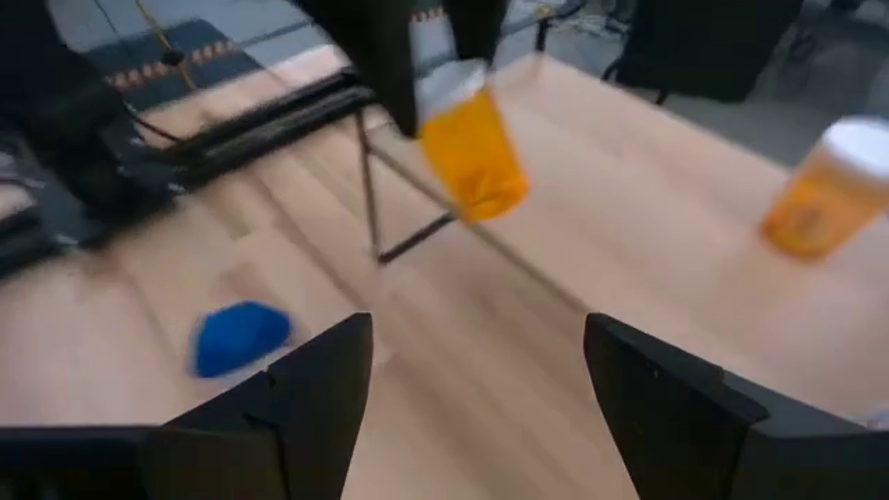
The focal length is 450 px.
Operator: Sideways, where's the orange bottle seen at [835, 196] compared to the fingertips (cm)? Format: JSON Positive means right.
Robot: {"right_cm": 19.1}
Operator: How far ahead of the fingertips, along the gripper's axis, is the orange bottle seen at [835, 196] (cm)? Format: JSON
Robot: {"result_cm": 12.9}
